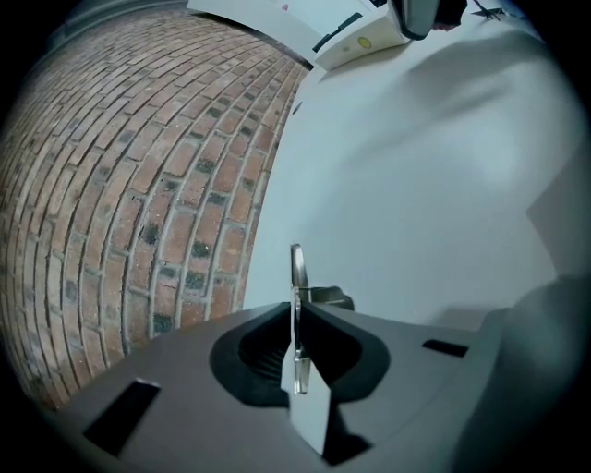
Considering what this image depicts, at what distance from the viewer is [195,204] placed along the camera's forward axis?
0.27 meters

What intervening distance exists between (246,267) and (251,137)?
388 mm

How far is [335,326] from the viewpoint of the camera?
0.07 metres

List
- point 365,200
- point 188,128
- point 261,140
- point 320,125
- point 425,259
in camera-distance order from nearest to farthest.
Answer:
point 425,259, point 365,200, point 320,125, point 188,128, point 261,140

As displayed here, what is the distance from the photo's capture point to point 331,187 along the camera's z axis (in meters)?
0.16

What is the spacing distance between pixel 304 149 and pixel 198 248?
11.87 inches

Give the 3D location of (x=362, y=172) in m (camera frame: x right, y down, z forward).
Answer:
(0.069, -0.067, 0.130)

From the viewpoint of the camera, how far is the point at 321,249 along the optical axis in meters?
0.15

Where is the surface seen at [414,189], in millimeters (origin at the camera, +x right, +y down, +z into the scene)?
(90, -36, 86)

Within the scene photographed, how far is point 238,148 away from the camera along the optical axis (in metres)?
0.34

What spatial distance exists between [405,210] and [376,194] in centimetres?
3.2

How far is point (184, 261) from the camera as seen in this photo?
0.786 feet

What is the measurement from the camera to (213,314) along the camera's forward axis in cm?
25.5

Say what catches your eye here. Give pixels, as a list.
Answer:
- thin metal clip (297, 278)

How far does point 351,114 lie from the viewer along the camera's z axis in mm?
163

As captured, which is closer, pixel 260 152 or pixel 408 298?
pixel 408 298

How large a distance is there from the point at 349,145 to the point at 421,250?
149 mm

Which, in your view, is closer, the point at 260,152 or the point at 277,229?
the point at 277,229
